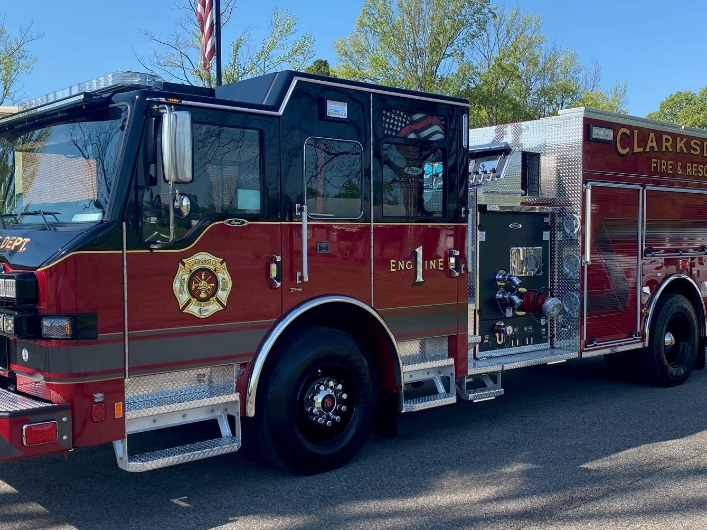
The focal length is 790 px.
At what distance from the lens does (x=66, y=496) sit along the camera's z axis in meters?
5.16

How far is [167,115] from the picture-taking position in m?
4.47

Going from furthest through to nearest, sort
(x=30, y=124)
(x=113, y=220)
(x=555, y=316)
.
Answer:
(x=555, y=316)
(x=30, y=124)
(x=113, y=220)

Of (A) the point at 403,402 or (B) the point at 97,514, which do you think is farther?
(A) the point at 403,402

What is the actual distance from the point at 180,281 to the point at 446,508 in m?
2.19

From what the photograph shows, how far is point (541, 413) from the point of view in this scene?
757 cm

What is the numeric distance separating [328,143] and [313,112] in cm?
24

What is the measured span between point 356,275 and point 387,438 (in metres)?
1.53

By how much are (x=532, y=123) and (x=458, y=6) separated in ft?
86.3

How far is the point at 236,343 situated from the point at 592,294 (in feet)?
13.3

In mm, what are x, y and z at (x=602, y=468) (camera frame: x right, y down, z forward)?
(1827, 1492, 5719)

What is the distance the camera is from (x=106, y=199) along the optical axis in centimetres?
465

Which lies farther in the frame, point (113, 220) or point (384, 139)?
point (384, 139)

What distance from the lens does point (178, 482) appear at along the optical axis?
5497mm

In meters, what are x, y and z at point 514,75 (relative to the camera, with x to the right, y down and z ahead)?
(6.65, -7.86, 32.77)

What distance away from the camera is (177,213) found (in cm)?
480

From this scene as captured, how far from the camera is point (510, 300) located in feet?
23.5

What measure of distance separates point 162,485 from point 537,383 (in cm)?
513

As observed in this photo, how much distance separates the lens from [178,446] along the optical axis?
559 centimetres

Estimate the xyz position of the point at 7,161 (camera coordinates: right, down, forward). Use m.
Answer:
(-2.48, -0.74, 5.68)

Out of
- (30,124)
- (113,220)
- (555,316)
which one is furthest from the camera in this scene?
(555,316)

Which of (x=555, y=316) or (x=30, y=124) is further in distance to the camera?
(x=555, y=316)

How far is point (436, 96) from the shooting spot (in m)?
6.34
